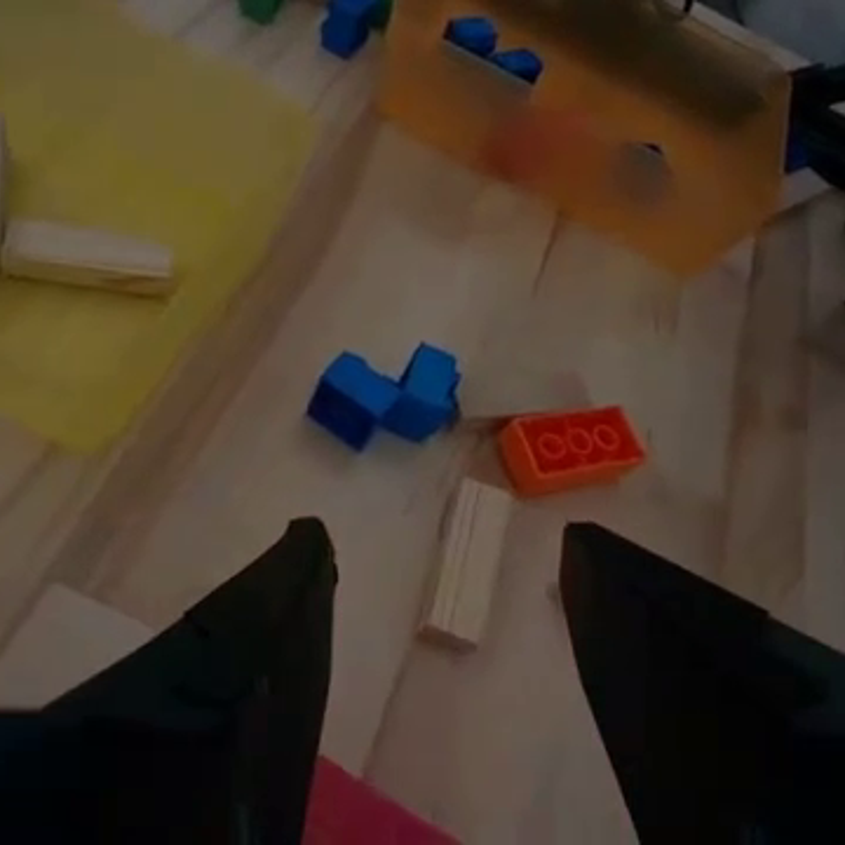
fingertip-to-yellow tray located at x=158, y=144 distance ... 36 centimetres
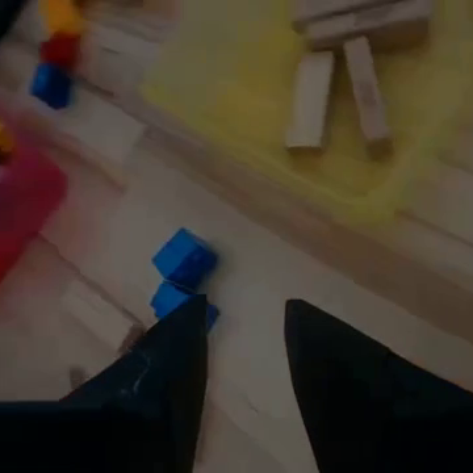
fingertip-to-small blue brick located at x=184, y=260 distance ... 17 centimetres
